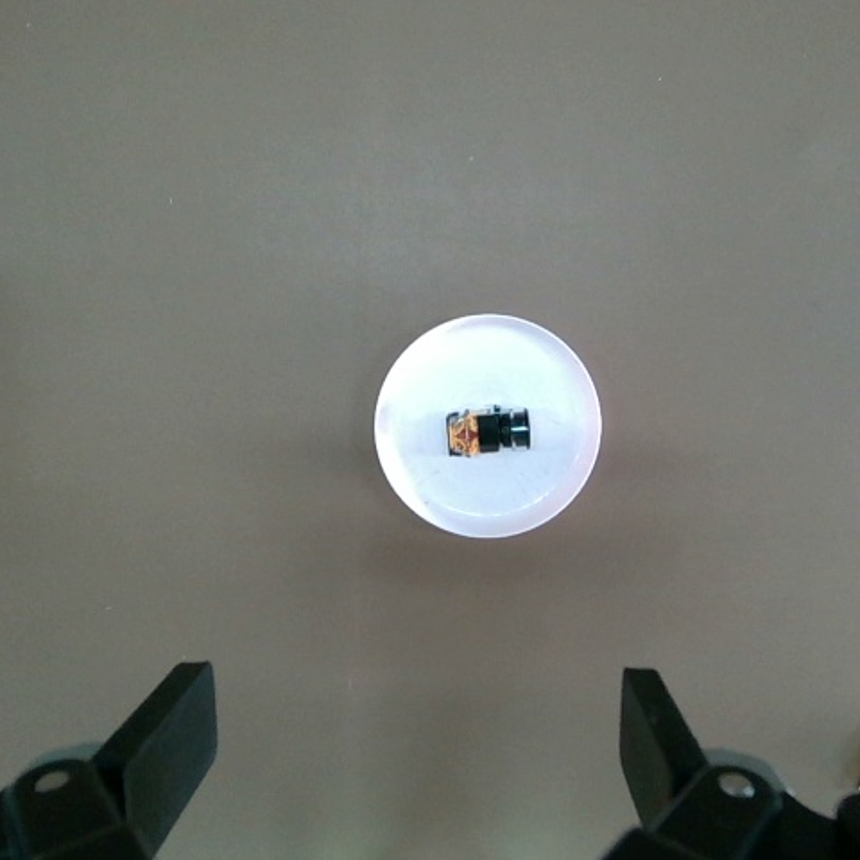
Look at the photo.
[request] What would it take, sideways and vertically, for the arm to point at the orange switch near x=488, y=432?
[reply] Right 2.9 centimetres / up 1.4 centimetres
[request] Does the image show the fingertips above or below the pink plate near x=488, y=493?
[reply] Below
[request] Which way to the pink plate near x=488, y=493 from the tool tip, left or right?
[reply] Right
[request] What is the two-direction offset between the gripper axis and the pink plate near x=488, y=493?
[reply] Right 3.0 centimetres / down 4.2 centimetres
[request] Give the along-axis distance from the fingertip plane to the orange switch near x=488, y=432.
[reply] Roughly 39.8 centimetres
